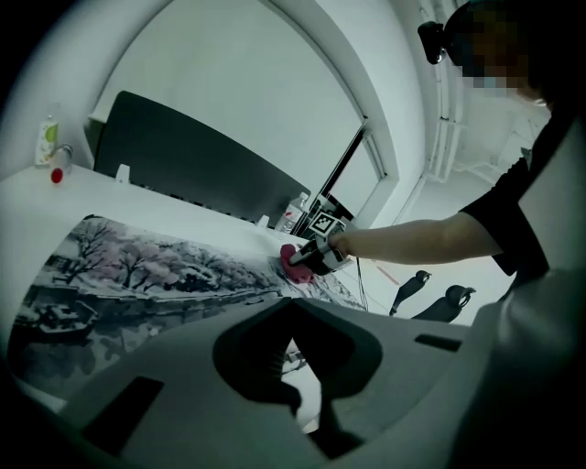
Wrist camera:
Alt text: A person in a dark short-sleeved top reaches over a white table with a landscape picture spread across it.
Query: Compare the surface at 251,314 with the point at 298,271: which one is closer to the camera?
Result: surface at 251,314
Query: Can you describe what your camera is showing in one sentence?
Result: A person reaches across a white table holding a device against a reddish-pink object, beside a long mat printed with trees and water, with bottles and a dark panel further back.
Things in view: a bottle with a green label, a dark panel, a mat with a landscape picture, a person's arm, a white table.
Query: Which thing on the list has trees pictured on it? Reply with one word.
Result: Mat
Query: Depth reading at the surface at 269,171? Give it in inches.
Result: 19.0
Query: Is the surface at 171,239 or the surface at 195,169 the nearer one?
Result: surface at 171,239
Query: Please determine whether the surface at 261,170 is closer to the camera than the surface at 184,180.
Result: no
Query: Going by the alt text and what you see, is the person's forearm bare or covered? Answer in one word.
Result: Bare
